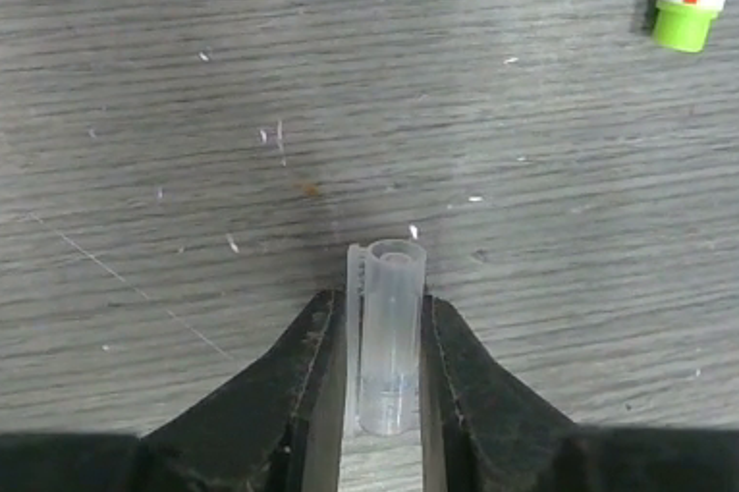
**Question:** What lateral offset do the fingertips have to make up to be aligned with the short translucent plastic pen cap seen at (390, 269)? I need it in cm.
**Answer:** Right: 0.3 cm

